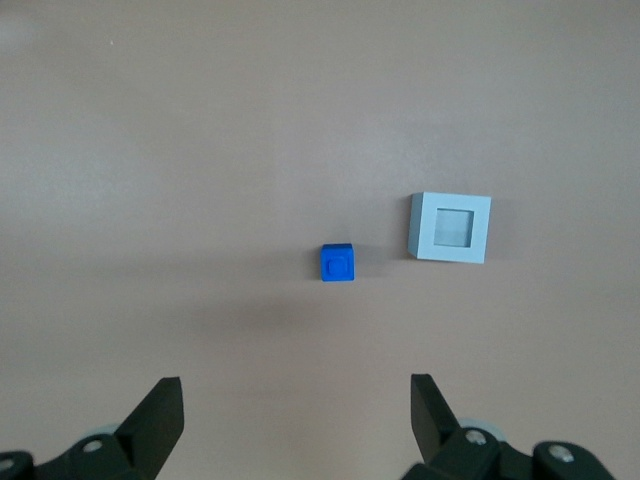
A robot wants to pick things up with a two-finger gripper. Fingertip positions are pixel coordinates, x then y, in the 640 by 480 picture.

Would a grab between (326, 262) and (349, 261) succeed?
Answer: No

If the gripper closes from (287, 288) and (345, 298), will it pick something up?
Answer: No

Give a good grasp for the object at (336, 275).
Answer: [[315, 262], [360, 261]]

